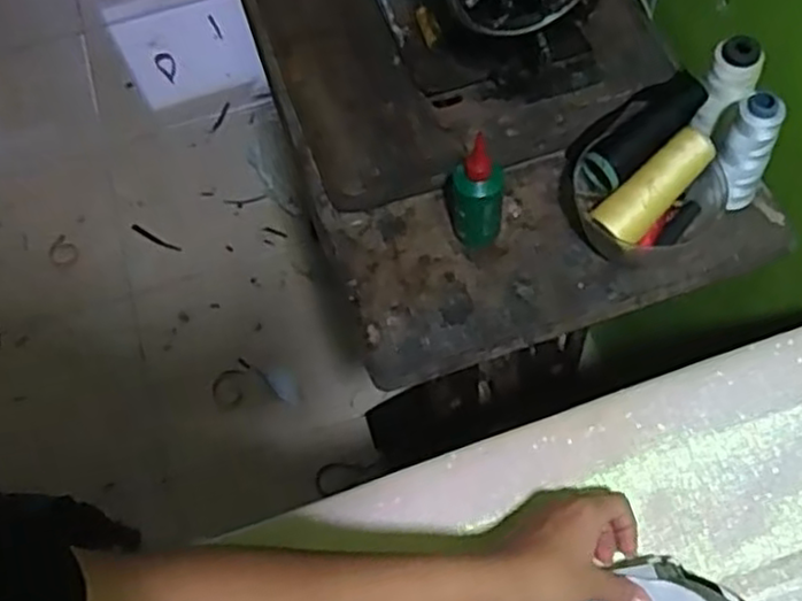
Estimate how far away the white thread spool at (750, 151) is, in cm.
65.1
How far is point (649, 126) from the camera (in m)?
0.634
